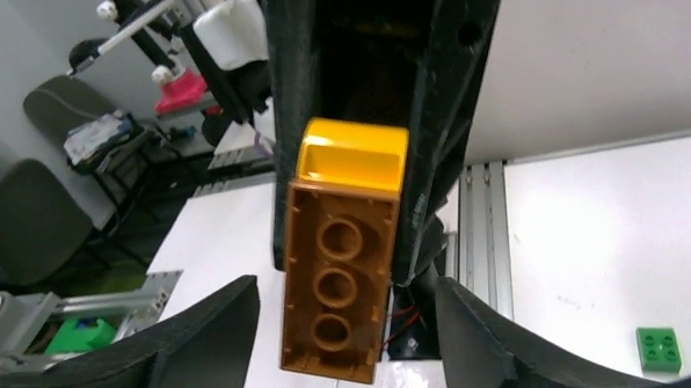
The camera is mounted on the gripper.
<question>If this photo were flipped vertically, which side would the green lego at (656, 343) be on, left or right?</question>
<answer>right</answer>
<question>With 12 o'clock as straight ahead, which is closer to the direction of the green lego at (656, 343) for a viewer in front of the camera looking back at it: 3 o'clock or 9 o'clock?</question>
<answer>9 o'clock</answer>
